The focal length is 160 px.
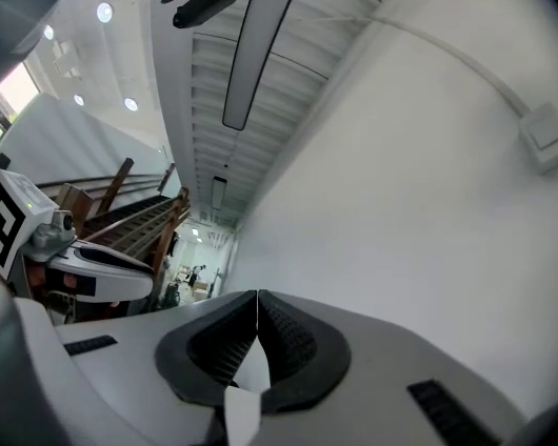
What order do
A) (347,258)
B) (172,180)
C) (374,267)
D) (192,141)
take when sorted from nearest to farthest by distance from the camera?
1. (374,267)
2. (347,258)
3. (192,141)
4. (172,180)

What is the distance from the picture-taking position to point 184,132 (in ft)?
4.695

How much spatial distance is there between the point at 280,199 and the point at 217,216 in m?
3.156

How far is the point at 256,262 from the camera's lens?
1.476 metres

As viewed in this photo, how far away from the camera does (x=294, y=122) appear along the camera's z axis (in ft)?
4.667

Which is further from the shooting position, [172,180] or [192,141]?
[172,180]

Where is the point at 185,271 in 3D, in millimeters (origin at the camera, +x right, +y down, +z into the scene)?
(-2747, 1508, 4178)

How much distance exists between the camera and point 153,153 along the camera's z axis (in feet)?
10.611

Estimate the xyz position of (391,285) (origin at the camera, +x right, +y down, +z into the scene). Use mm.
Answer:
(268, 149, 333)

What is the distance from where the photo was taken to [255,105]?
1.277 metres

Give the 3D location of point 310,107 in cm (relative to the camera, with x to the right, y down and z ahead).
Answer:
(30.5, -103.0, 123.7)

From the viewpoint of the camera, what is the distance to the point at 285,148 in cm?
167.7

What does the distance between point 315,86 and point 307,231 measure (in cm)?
119.9

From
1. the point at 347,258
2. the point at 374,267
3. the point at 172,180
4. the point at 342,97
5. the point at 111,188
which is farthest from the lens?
the point at 172,180

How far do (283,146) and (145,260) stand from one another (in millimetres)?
2705

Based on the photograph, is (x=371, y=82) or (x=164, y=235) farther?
(x=164, y=235)

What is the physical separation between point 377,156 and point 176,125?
1.829 metres

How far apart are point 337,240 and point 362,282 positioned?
0.600ft

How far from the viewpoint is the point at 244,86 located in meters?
0.820

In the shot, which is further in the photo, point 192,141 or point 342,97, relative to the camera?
point 192,141

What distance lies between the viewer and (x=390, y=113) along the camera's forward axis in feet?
1.391

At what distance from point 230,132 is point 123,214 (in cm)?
292.8

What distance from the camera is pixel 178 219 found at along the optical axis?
2685 mm
